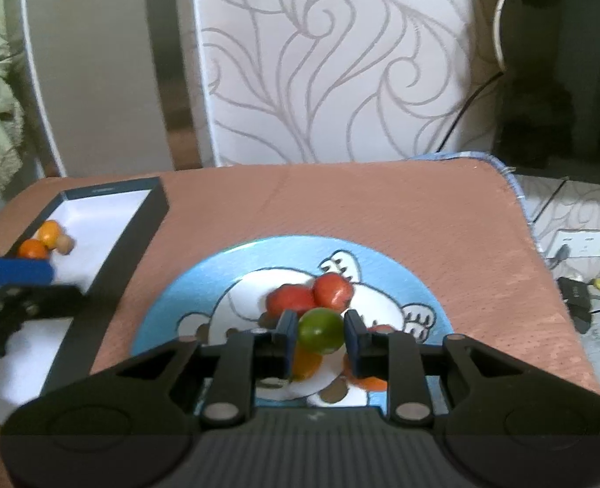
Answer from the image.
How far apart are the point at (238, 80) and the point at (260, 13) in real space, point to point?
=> 114 millimeters
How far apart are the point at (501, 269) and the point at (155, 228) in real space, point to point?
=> 353 millimeters
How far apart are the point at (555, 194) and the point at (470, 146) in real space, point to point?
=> 249 millimeters
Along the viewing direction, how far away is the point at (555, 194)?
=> 518 millimeters
